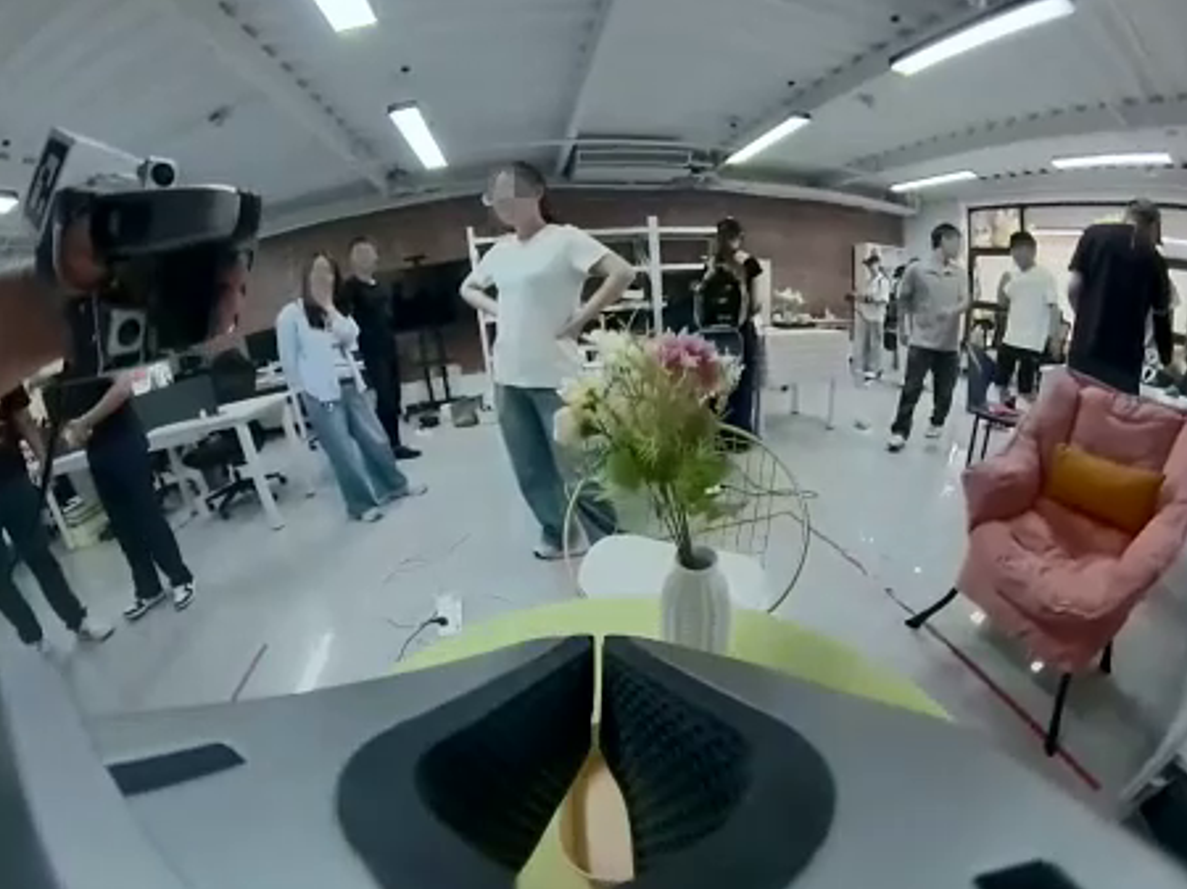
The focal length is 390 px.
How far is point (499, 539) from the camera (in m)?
1.982
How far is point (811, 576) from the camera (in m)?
1.494
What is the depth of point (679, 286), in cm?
468.1
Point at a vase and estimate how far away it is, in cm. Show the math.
Pixel: (695, 594)
Edges: (660, 600), (729, 600)
Span in pixels = 729 - 660 = 69 px
True span ~ 5.7 cm
Distance from the camera = focal length * true span / span in pixels = 390 * 5.7 / 69 = 32.2 cm
